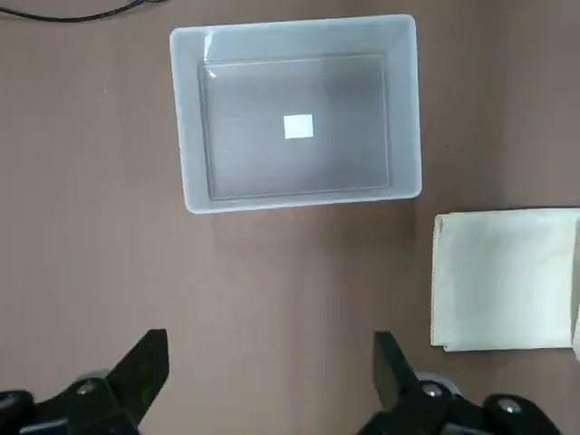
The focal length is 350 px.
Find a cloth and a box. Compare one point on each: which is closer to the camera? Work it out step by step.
Cloth: pixel (504, 276), depth ~ 59.2 cm
Box: pixel (295, 201), depth ~ 49.0 cm
Compare the depths: 49.0 < 59.2
Closer: box
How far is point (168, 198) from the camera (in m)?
0.572
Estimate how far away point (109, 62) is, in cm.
54.9
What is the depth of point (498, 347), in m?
0.604
